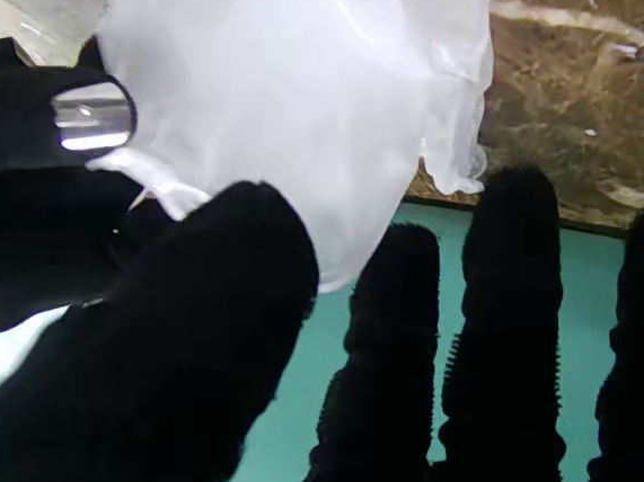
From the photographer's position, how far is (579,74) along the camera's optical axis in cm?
14.3

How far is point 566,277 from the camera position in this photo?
193 millimetres

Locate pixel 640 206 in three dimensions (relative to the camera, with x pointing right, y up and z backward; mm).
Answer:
(100, 11, -179)

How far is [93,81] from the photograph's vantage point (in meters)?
0.168

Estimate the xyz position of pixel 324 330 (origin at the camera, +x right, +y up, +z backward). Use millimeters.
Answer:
(2, -34, -239)

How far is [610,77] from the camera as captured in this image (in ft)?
0.453

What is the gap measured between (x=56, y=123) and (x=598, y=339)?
0.516ft

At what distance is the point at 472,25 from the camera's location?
0.468 ft

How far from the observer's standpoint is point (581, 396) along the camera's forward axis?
0.553 feet

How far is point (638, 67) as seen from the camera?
0.130m

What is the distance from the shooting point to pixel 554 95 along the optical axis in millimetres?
154

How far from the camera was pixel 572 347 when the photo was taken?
178mm

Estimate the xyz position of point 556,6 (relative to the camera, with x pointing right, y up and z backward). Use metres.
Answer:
(0.051, 0.051, -0.128)
